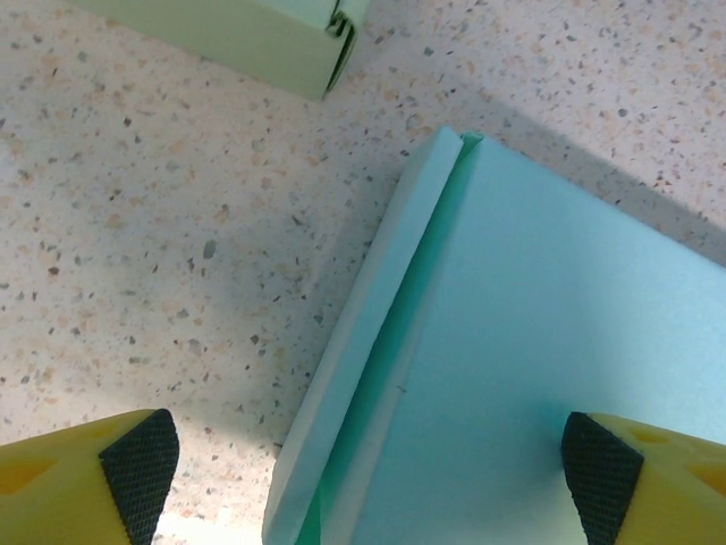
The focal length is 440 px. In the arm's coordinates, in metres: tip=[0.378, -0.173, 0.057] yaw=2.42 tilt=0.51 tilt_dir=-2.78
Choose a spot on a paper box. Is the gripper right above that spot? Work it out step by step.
Paper box: pixel (513, 305)
Spot straight below the gripper: (368, 434)
Offset right in the picture ≈ 0.034 m
Offset up in the picture ≈ 0.025 m
Picture right, in the arm's axes = (cos(yaw), sin(yaw)) = (cos(2.42), sin(2.42)) = (-0.751, 0.661)
Picture up, in the arm's axes = (-sin(yaw), cos(yaw)) = (-0.661, -0.751)
Move = offset right · picture right + offset up · picture up = 0.034 · (-0.751, 0.661) + 0.025 · (-0.661, -0.751) = (-0.042, 0.004) m
Goal = tip + move = (0.378, -0.173) + (-0.042, 0.004) = (0.336, -0.169) m
Length of the move = √((-0.042)² + 0.004²) = 0.042 m
Lined up (within 0.02 m)? 0.042 ≥ 0.02, so no
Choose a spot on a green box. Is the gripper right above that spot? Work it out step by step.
Green box: pixel (293, 44)
Spot straight below the gripper: (368, 434)
Offset right in the picture ≈ -0.015 m
Offset up in the picture ≈ 0.087 m
Picture right, in the arm's axes = (cos(yaw), sin(yaw)) = (cos(2.42), sin(2.42)) = (-0.751, 0.661)
Picture up, in the arm's axes = (-sin(yaw), cos(yaw)) = (-0.661, -0.751)
Move = offset right · picture right + offset up · picture up = -0.015 · (-0.751, 0.661) + 0.087 · (-0.661, -0.751) = (-0.046, -0.075) m
Goal = tip + move = (0.378, -0.173) + (-0.046, -0.075) = (0.332, -0.248) m
Length of the move = √((-0.046)² + (-0.075)²) = 0.088 m
Lined up (within 0.02 m)? 0.088 ≥ 0.02, so no
